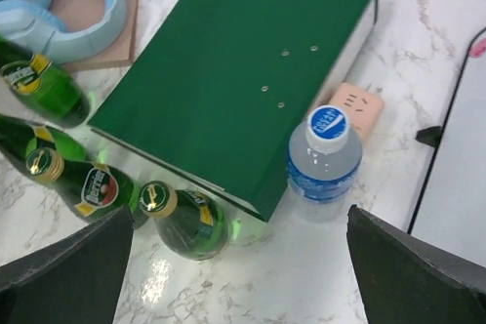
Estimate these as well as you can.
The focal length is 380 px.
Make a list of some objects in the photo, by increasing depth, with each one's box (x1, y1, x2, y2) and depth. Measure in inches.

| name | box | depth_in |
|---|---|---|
| clear plastic water bottle | [287, 105, 362, 222] | 11.0 |
| green glass bottle | [140, 181, 229, 261] | 13.2 |
| green glass bottle | [25, 148, 147, 228] | 14.3 |
| pink power adapter | [329, 83, 385, 142] | 17.0 |
| black binder clip | [415, 126, 443, 149] | 17.5 |

